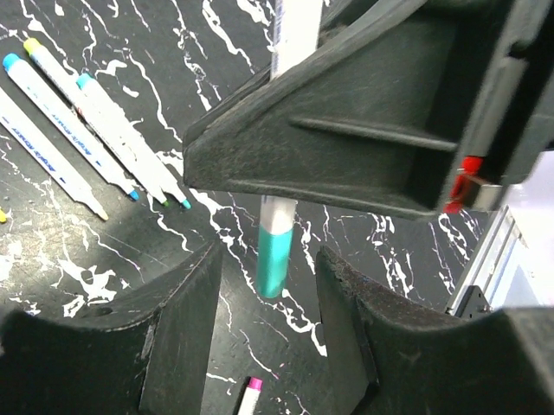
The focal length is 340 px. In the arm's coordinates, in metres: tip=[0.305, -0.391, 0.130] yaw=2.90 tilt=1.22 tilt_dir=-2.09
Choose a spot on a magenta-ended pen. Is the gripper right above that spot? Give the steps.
Magenta-ended pen: pixel (249, 393)
Going straight down, the gripper lands at: (266, 252)
Gap right in the picture: about 0.061 m (measured parallel to the ground, though from here the point appears left of the landing spot)
Gap up in the picture: about -0.087 m
Picture right, in the arm's axes = (cos(yaw), sin(yaw)) = (cos(2.90), sin(2.90)) = (-0.971, 0.239)
Picture up, in the arm's axes = (-sin(yaw), cos(yaw)) = (-0.239, -0.971)
Move = gap right * picture right + gap up * picture up = 0.061 * (-0.971, 0.239) + (-0.087) * (-0.239, -0.971) = (-0.038, 0.099) m
Target = tip + move = (0.305, -0.391) + (-0.038, 0.099) = (0.267, -0.292) m
Distance to move = sqrt((-0.038)^2 + 0.099^2) = 0.106 m
Lined up (within 0.02 m)? 0.106 >= 0.02, so no
